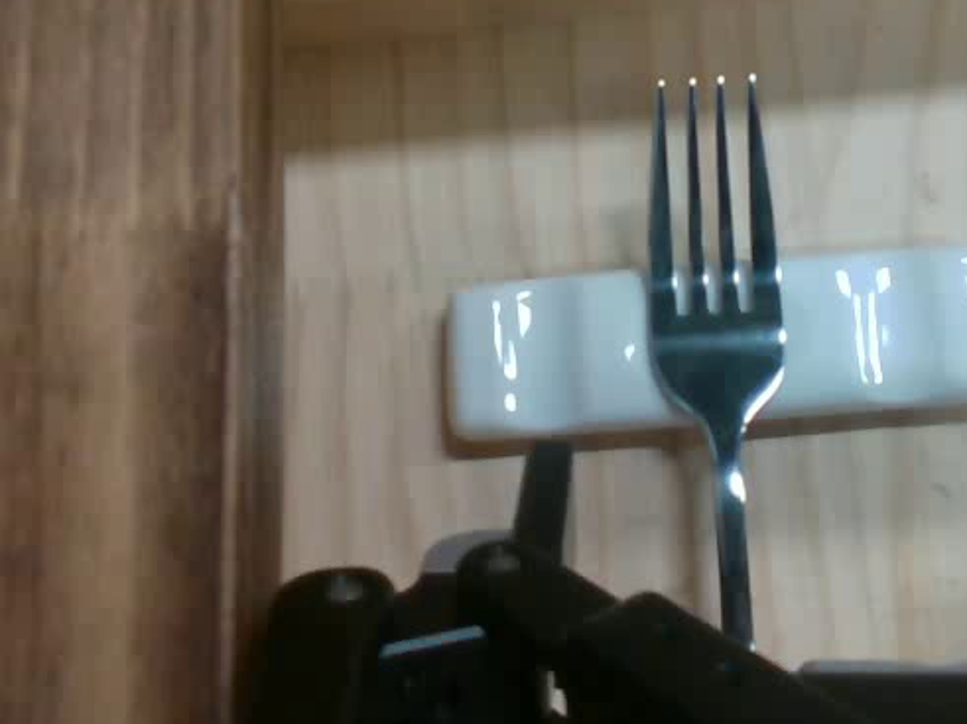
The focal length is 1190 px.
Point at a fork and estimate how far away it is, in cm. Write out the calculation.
Pixel: (715, 359)
Endpoints: (655, 365), (783, 359)
Size in the image = √((783 - 655)² + (365 - 359)²) = 128 px
Actual size ≈ 2.7 cm
Depth = focal length · actual size / size in the image = 1190 · 2.7 / 128 = 25.1 cm
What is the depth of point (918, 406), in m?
0.25
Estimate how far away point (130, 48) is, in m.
0.16
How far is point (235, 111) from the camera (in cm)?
15.9
